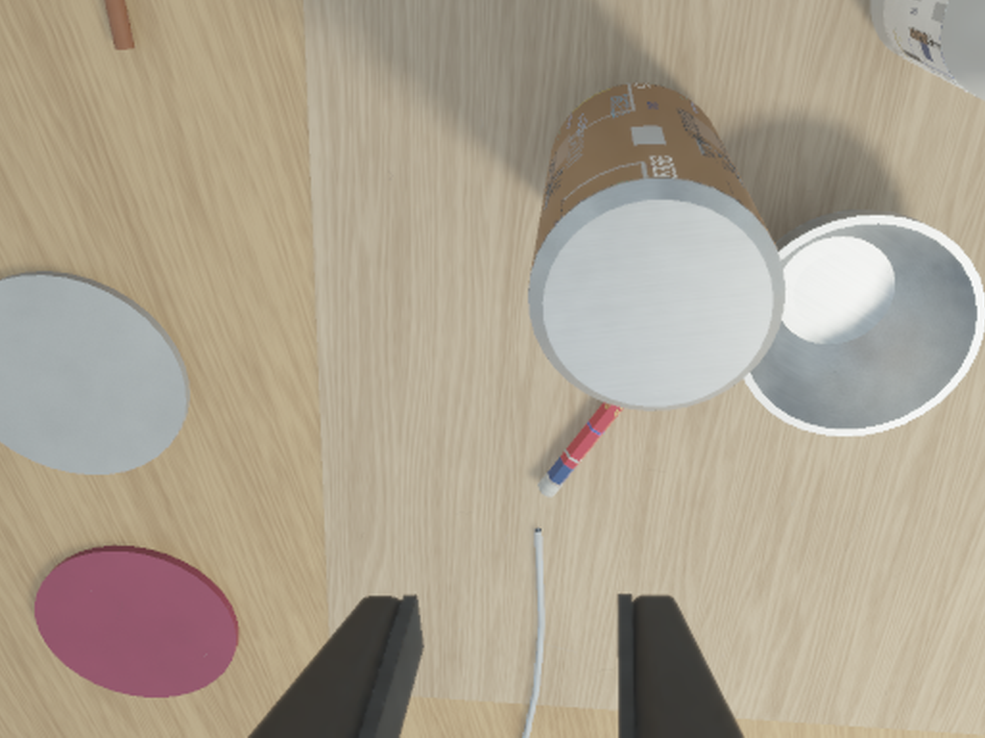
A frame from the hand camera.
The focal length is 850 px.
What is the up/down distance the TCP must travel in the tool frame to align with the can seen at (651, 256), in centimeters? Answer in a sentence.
In the gripper's own frame, the can seen at (651, 256)'s up/down displacement from the approach line is 1.6 centimeters up.
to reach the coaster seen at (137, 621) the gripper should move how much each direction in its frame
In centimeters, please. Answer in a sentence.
The move that takes the tool tip to the coaster seen at (137, 621), in its own frame, is 21.8 centimeters to the left, 22.2 centimeters down and 22.7 centimeters forward.
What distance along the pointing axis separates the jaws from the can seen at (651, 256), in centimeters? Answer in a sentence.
The approach-axis offset between the TCP and the can seen at (651, 256) is 10.3 centimeters.
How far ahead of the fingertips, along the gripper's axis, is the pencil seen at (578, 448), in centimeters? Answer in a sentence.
Only counting the approach direction, the pencil seen at (578, 448) is forward of the fingertip plane by 22.2 centimeters.
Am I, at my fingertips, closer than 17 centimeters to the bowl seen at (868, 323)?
No.
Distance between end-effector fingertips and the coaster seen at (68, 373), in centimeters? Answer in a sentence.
The coaster seen at (68, 373) sits 32.0 centimeters from the gripper's fingertips.
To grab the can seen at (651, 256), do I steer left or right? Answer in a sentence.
The side of the gripper that the can seen at (651, 256) is on is the right.
